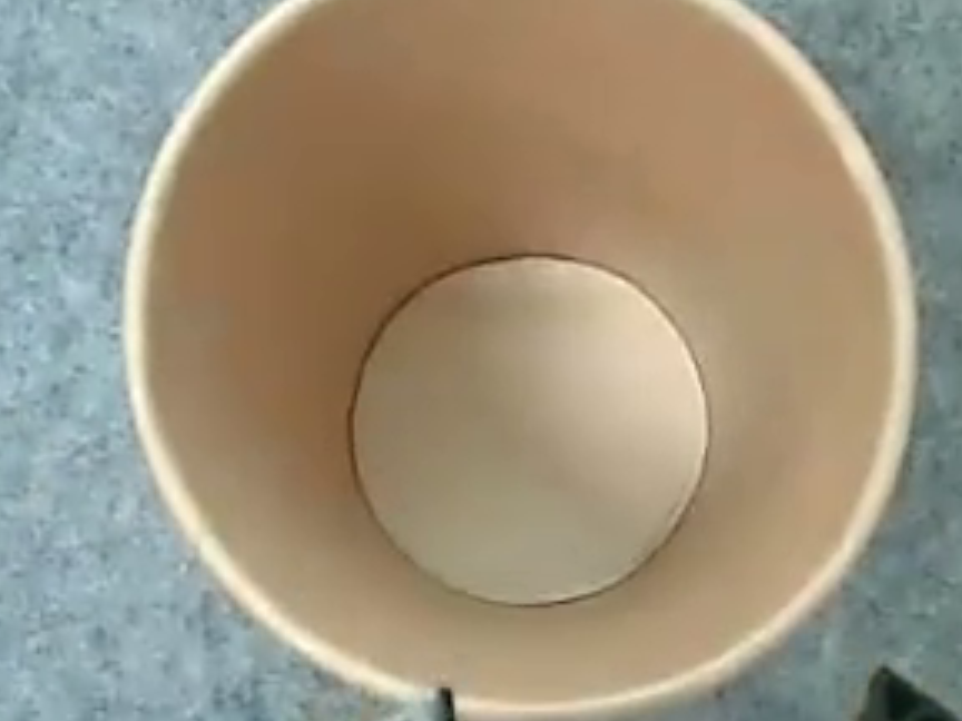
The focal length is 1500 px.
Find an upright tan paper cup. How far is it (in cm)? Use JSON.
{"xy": [522, 322], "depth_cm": 22.4}
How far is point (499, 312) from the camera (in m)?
0.224
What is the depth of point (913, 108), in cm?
23.2
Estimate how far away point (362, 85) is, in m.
0.165
